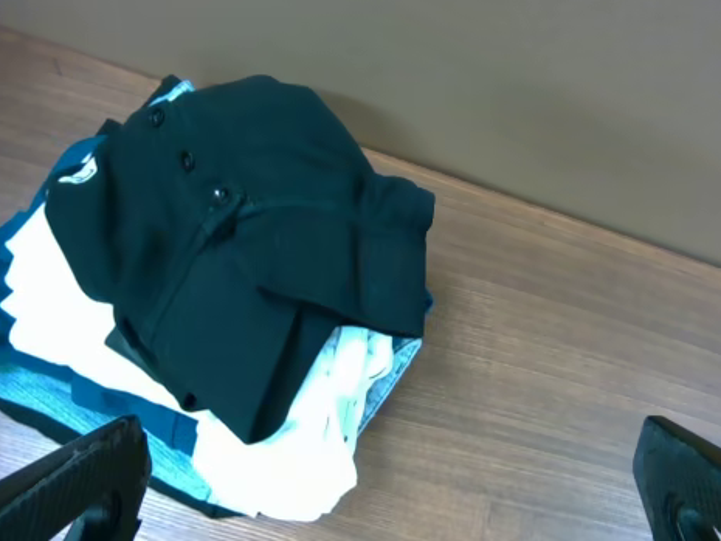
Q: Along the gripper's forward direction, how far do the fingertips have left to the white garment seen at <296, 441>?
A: ~0.135 metres
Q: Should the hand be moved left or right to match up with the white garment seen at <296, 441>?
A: Left
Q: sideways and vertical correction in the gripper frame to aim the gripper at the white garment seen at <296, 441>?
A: Left 0.054 metres / down 0.138 metres
